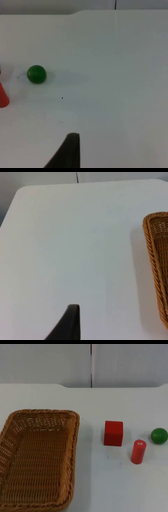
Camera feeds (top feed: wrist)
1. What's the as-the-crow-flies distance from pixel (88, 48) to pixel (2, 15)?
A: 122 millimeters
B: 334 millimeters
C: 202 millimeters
B
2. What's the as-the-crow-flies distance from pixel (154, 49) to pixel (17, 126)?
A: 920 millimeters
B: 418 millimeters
B
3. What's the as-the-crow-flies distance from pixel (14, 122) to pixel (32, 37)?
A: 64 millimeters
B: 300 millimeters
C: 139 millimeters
B
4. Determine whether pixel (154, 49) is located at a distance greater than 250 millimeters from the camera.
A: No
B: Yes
B
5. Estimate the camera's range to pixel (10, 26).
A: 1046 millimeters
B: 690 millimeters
B
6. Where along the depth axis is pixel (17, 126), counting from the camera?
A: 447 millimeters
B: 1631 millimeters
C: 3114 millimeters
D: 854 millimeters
A
